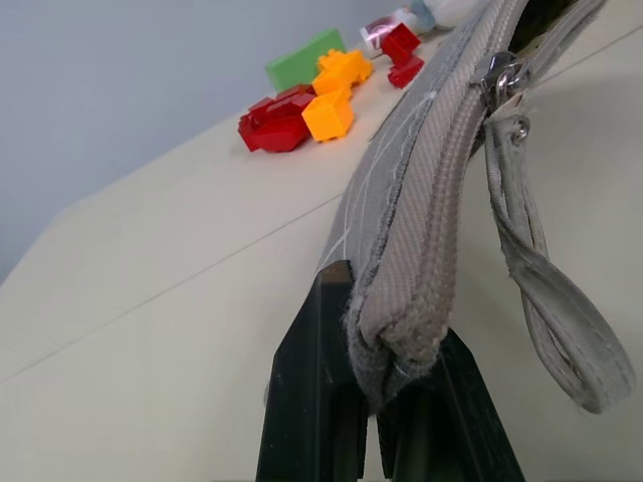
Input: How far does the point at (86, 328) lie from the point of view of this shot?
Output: The photo places the point at (86, 328) at a depth of 28.8 centimetres.
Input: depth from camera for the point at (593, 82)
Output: The point at (593, 82) is at a depth of 23.9 centimetres.
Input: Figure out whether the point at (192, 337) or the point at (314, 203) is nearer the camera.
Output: Comparing the point at (314, 203) and the point at (192, 337), the smaller distance from the camera belongs to the point at (192, 337).
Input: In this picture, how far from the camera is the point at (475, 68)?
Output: Seen from the camera, the point at (475, 68) lies at a depth of 7.6 centimetres.
